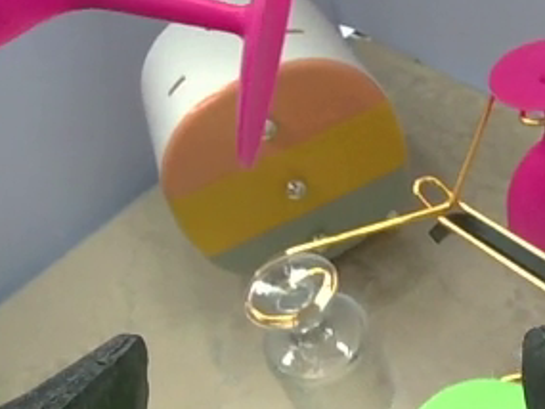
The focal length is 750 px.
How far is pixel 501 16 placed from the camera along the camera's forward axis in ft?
2.703

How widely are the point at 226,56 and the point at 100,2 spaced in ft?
1.590

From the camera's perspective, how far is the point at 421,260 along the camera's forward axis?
770 millimetres

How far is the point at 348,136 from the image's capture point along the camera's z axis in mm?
697

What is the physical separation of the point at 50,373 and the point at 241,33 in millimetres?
737

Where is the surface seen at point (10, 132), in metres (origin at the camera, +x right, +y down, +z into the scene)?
(-0.309, -0.083, 0.926)

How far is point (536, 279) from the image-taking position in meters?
0.377

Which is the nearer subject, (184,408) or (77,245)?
(184,408)

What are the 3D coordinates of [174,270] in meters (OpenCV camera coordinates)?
(-0.113, 0.078, 0.893)

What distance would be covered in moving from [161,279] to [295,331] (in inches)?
19.55

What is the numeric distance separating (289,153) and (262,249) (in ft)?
0.381

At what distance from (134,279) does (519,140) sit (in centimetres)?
47.7

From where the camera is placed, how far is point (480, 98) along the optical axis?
2.991 ft

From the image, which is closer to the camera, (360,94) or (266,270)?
(266,270)

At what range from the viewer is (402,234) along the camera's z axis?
80.5 centimetres

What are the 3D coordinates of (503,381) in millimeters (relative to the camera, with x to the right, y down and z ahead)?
(106, 81, 332)

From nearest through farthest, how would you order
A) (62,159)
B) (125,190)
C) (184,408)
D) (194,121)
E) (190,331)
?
(194,121), (184,408), (190,331), (62,159), (125,190)

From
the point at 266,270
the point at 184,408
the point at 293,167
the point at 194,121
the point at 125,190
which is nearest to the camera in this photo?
the point at 266,270

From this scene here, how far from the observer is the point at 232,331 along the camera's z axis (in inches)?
31.41

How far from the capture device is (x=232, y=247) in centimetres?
74.6

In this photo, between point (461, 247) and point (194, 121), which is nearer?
point (194, 121)

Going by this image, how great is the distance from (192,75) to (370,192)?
204mm

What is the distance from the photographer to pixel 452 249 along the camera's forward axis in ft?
2.512
